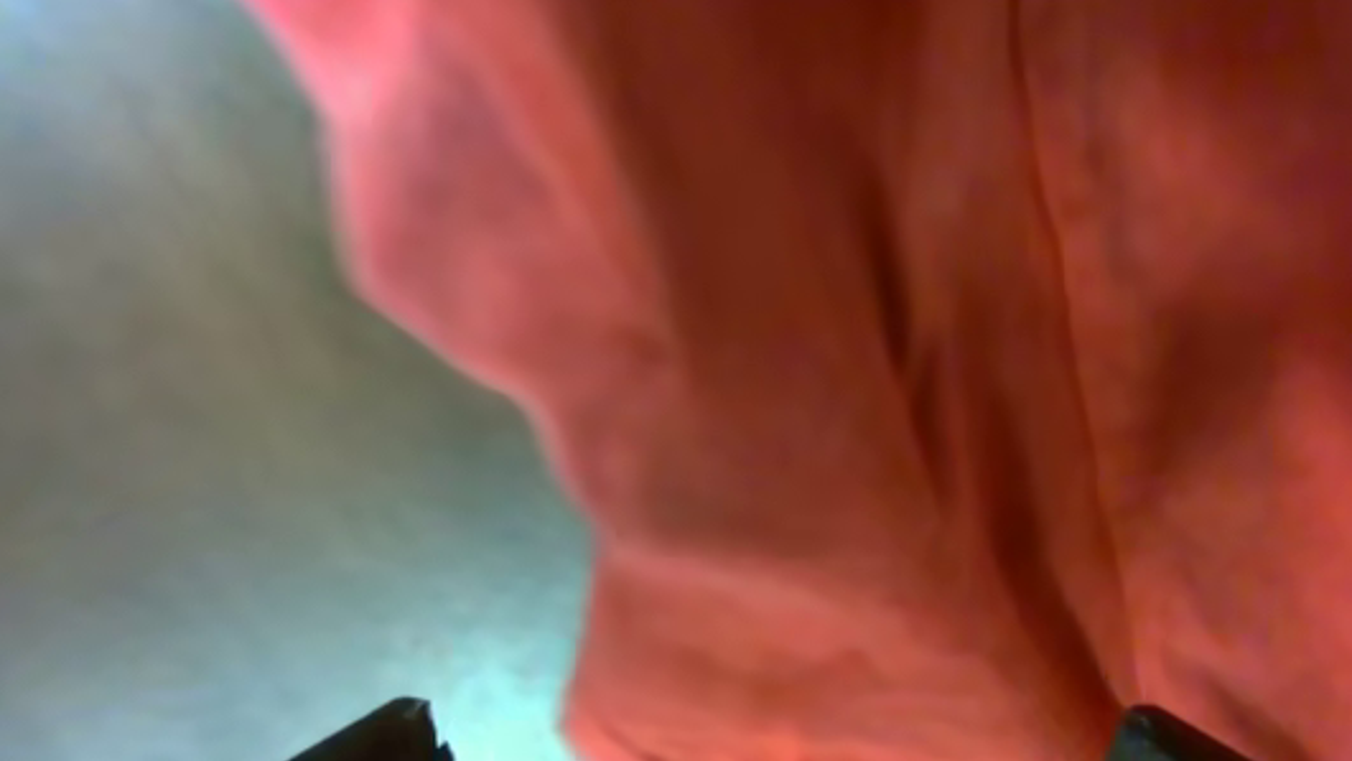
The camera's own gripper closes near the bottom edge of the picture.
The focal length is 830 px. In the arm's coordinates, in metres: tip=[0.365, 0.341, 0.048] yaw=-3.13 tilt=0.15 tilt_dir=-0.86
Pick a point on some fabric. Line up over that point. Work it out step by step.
Fabric: pixel (1019, 309)
Spot straight below the gripper: (799, 564)
Error right in the image: about 0.032 m
Error up in the image: about 0.043 m
Image right, in the arm's axes = (cos(yaw), sin(yaw)) = (cos(-3.13), sin(-3.13)) = (-1.000, -0.012)
Image up, in the arm's axes = (-sin(yaw), cos(yaw)) = (0.012, -1.000)
Move = error right * image right + error up * image up = 0.032 * (-1.000, -0.012) + 0.043 * (0.012, -1.000) = (-0.031, -0.043) m
New position = tip + move = (0.365, 0.341) + (-0.031, -0.043) = (0.334, 0.298) m
Distance to move = sqrt((-0.031)^2 + (-0.043)^2) = 0.053 m
Lined up already (within 0.02 m)? 0.053 >= 0.02, so no
